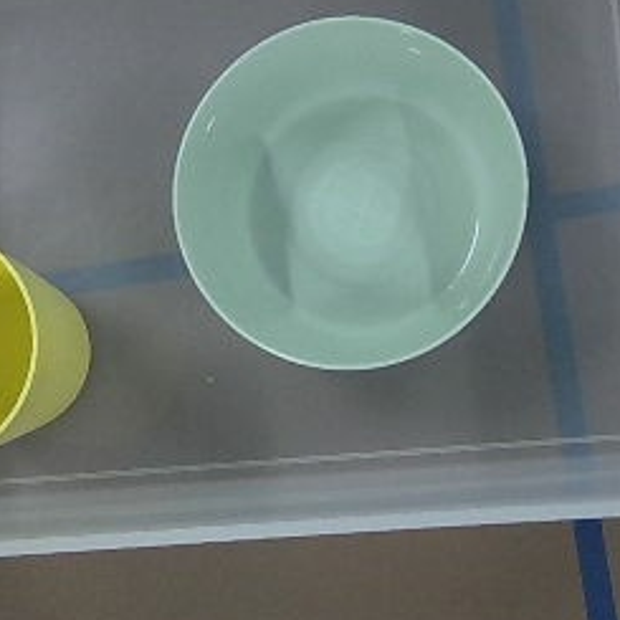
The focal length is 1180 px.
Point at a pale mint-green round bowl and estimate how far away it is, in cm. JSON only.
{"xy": [350, 173], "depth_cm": 43.9}
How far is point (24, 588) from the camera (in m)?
0.44
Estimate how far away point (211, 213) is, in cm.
42.0
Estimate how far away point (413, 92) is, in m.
0.43
